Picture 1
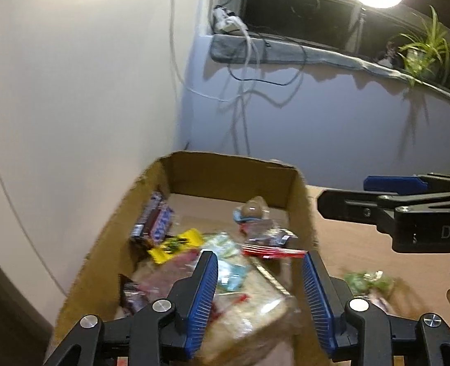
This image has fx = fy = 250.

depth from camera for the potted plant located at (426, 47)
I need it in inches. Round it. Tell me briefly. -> 21 inches or so.
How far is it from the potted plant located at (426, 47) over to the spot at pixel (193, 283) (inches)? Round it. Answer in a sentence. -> That's roughly 37 inches.
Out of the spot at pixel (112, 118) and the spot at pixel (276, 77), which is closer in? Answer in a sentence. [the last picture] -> Pretty sure it's the spot at pixel (112, 118).
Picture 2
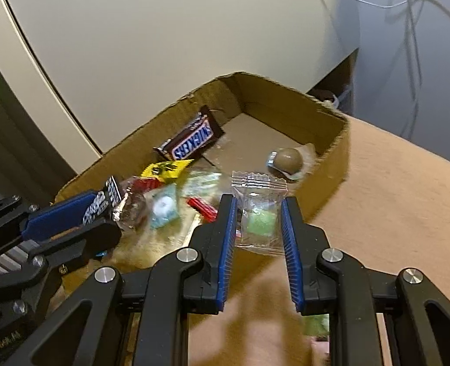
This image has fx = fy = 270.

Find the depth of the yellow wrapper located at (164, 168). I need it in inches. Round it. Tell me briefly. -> 10 inches.
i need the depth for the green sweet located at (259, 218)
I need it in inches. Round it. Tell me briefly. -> 5 inches.
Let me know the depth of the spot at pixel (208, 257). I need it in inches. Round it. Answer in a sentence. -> It's roughly 3 inches from the lens.
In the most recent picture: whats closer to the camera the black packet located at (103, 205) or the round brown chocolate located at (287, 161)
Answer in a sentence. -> That's the black packet.
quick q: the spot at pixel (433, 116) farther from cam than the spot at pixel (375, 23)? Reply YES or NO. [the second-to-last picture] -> NO
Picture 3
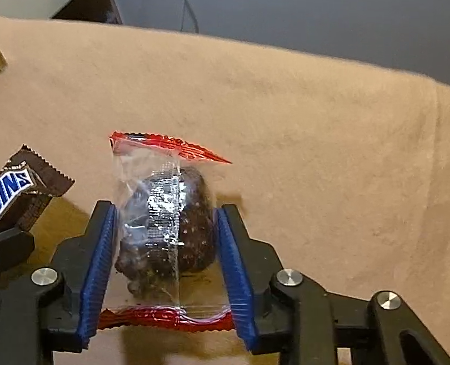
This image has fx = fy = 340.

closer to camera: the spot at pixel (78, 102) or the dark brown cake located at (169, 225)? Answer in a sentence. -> Pretty sure it's the dark brown cake located at (169, 225).
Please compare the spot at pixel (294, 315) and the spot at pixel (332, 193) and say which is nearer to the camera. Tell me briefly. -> Going with the spot at pixel (294, 315).
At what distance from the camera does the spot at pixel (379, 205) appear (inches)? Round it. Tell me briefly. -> Roughly 6 inches from the viewpoint.
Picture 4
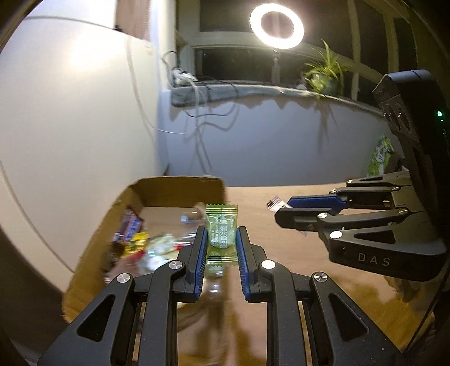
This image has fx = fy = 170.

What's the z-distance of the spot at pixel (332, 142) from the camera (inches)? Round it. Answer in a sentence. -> It's roughly 28 inches from the lens.
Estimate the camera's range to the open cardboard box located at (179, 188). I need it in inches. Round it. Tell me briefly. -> Looks like 12 inches.
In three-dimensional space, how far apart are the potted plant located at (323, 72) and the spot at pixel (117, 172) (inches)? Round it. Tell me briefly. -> Approximately 34 inches.
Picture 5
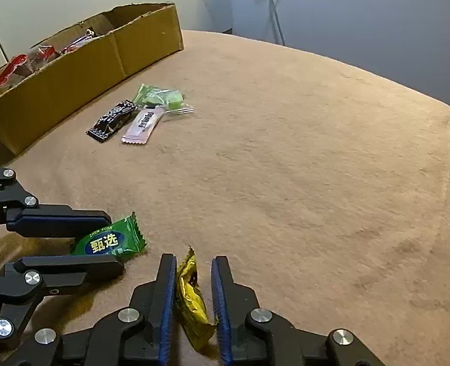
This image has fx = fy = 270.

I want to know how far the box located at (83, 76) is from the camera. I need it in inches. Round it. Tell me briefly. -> About 9 inches.
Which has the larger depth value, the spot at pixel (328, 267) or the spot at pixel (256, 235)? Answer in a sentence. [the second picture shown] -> The spot at pixel (256, 235) is farther.
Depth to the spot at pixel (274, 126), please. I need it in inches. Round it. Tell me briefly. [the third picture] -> 7 inches from the camera.
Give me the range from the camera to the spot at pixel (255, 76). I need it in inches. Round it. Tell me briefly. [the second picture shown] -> 10 inches or so.
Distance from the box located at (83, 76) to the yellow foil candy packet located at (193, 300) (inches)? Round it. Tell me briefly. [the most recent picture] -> Approximately 9 inches.
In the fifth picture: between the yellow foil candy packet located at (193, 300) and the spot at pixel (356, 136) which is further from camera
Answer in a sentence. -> The spot at pixel (356, 136) is deeper.
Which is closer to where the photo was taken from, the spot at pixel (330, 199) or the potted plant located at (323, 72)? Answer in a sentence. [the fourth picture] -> The nearer one is the spot at pixel (330, 199).
